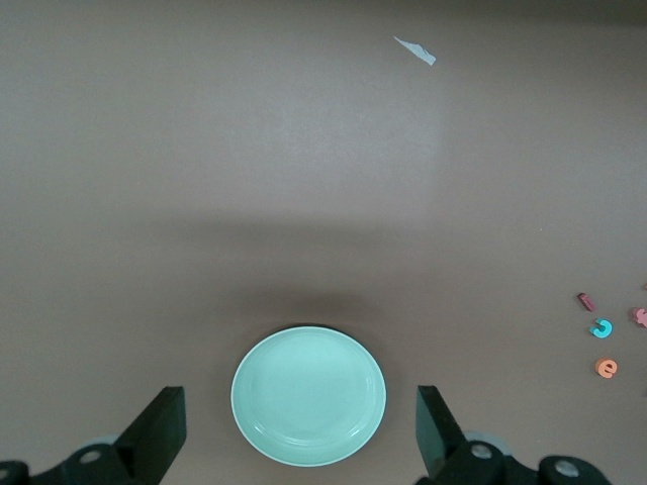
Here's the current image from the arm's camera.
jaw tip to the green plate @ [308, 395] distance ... 381 millimetres.
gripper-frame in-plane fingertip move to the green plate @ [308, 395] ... Left by 14 millimetres / down by 166 millimetres.
